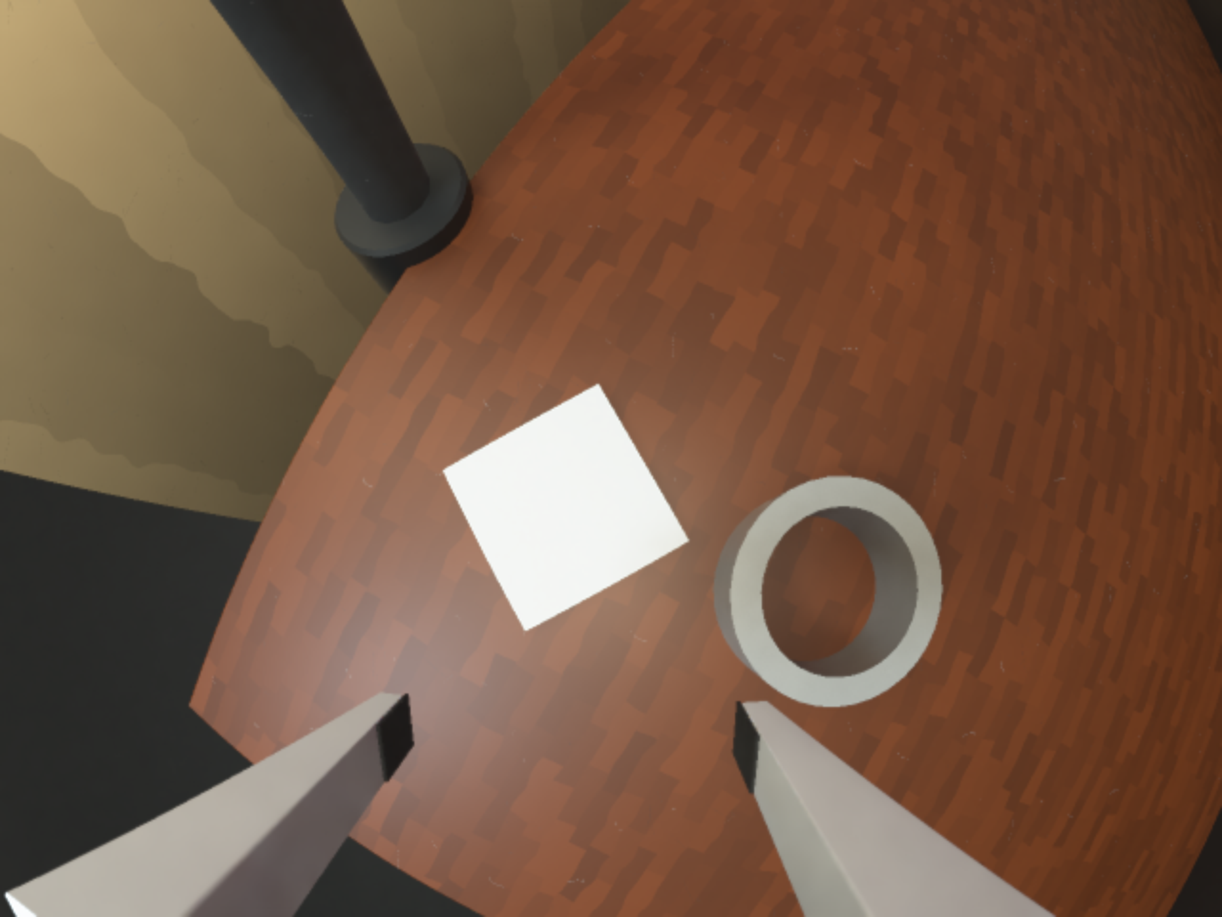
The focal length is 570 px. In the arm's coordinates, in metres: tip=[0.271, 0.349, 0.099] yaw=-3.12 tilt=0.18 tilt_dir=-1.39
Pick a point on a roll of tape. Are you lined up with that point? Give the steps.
Roll of tape: at (890, 612)
Where the gripper would land: (599, 648)
Offset right in the picture ≈ 0.144 m
Offset up in the picture ≈ 0.015 m
Picture right, in the arm's axes = (cos(yaw), sin(yaw)) = (cos(-3.12), sin(-3.12)) = (-1.000, -0.022)
Picture up, in the arm's axes = (-sin(yaw), cos(yaw)) = (0.022, -1.000)
Move = offset right × picture right + offset up × picture up = 0.144 × (-1.000, -0.022) + 0.015 × (0.022, -1.000) = (-0.144, -0.018) m
New position = tip + move = (0.271, 0.349) + (-0.144, -0.018) = (0.127, 0.331) m
Distance to move = √((-0.144)² + (-0.018)²) = 0.145 m
Lined up (within 0.02 m)? 0.145 ≥ 0.02, so no
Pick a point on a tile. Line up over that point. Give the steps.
Tile: at (564, 507)
Where the gripper would land: (599, 648)
Offset right in the picture ≈ -0.017 m
Offset up in the picture ≈ 0.070 m
Picture right, in the arm's axes = (cos(yaw), sin(yaw)) = (cos(-3.12), sin(-3.12)) = (-1.000, -0.022)
Picture up, in the arm's axes = (-sin(yaw), cos(yaw)) = (0.022, -1.000)
Move = offset right × picture right + offset up × picture up = -0.017 × (-1.000, -0.022) + 0.070 × (0.022, -1.000) = (0.019, -0.070) m
New position = tip + move = (0.271, 0.349) + (0.019, -0.070) = (0.290, 0.279) m
Distance to move = √(0.019² + (-0.070)²) = 0.073 m
Lined up before the move (within 0.02 m)? 0.073 ≥ 0.02, so no
